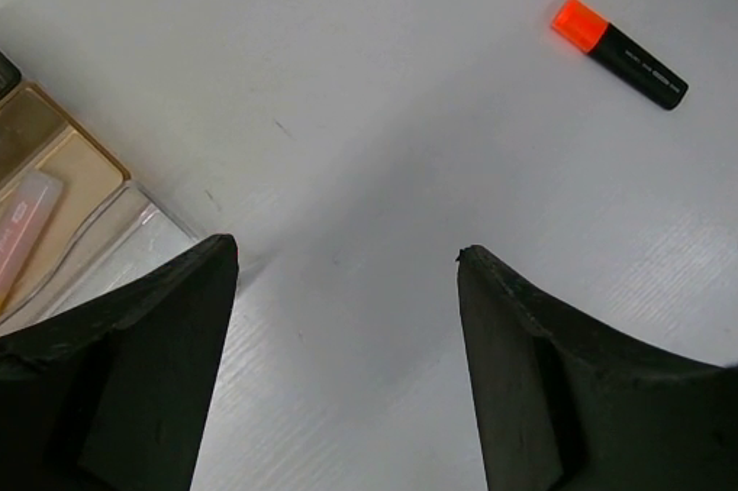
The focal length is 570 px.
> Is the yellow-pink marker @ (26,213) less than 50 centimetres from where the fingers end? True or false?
True
